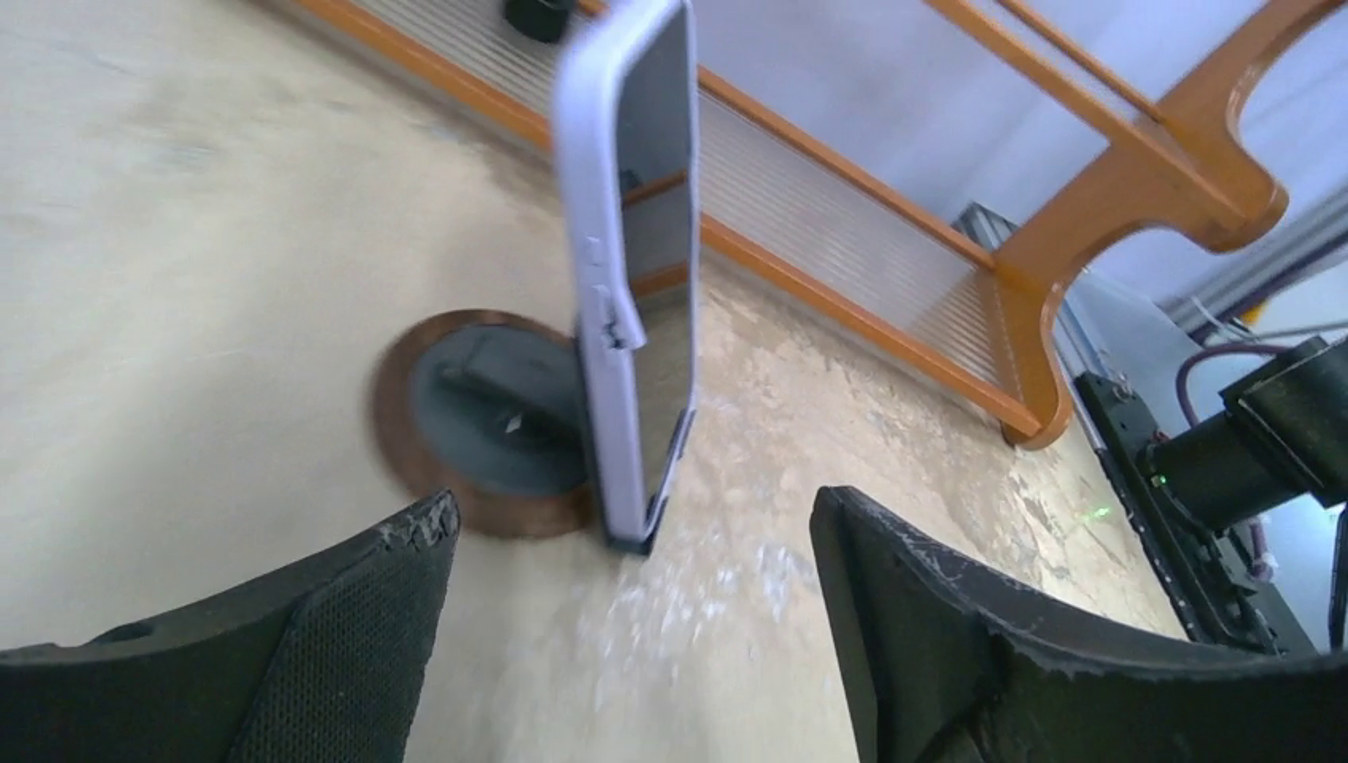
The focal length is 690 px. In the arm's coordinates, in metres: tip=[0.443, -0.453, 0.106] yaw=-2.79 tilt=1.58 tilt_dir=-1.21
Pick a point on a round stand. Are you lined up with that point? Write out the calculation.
Round stand: pixel (474, 377)
Spot straight below the gripper: (539, 642)
Error right in the image ~ -0.040 m
Error up in the image ~ 0.075 m
Image right, in the arm's axes = (cos(yaw), sin(yaw)) = (cos(-2.79), sin(-2.79)) = (-0.939, -0.344)
Image up, in the arm's axes = (-sin(yaw), cos(yaw)) = (0.344, -0.939)
Move = error right * image right + error up * image up = -0.040 * (-0.939, -0.344) + 0.075 * (0.344, -0.939) = (0.063, -0.057) m
Target = tip + move = (0.443, -0.453) + (0.063, -0.057) = (0.506, -0.510) m
Length of the move = sqrt(0.063**2 + (-0.057)**2) = 0.085 m
Lined up (within 0.02 m)? 0.085 >= 0.02, so no
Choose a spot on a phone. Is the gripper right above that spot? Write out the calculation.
Phone: pixel (625, 401)
Spot straight below the gripper: (539, 642)
Error right in the image ~ -0.004 m
Error up in the image ~ 0.035 m
Image right, in the arm's axes = (cos(yaw), sin(yaw)) = (cos(-2.79), sin(-2.79)) = (-0.939, -0.344)
Image up, in the arm's axes = (-sin(yaw), cos(yaw)) = (0.344, -0.939)
Move = error right * image right + error up * image up = -0.004 * (-0.939, -0.344) + 0.035 * (0.344, -0.939) = (0.016, -0.031) m
Target = tip + move = (0.443, -0.453) + (0.016, -0.031) = (0.459, -0.484) m
Length of the move = sqrt(0.016**2 + (-0.031)**2) = 0.035 m
Lined up (within 0.02 m)? 0.035 >= 0.02, so no
